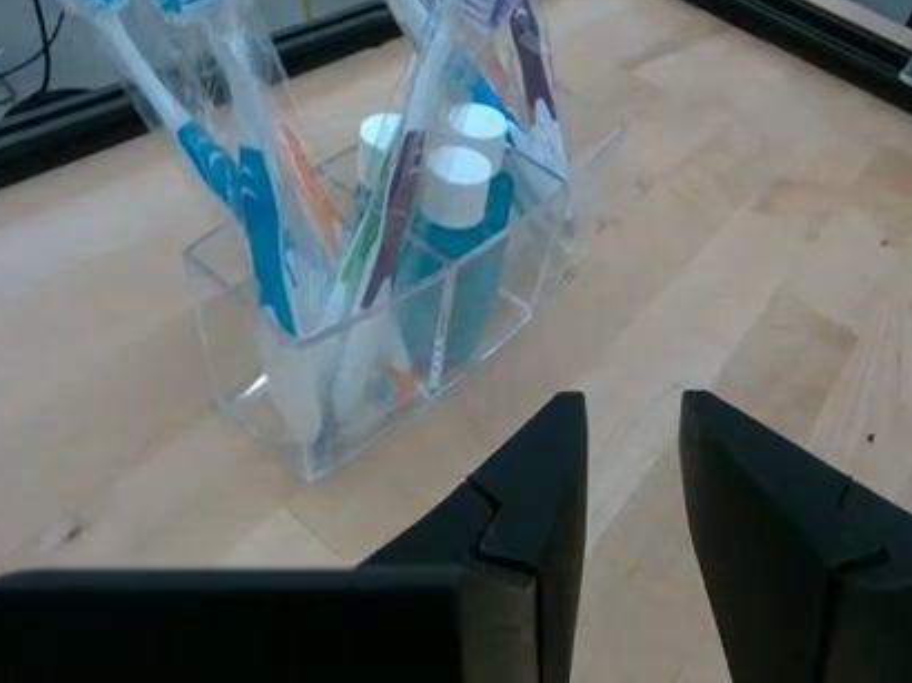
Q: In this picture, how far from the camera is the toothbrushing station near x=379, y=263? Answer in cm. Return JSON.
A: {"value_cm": 22.7}
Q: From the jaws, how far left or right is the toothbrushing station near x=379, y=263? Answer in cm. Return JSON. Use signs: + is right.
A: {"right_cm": -6.8}
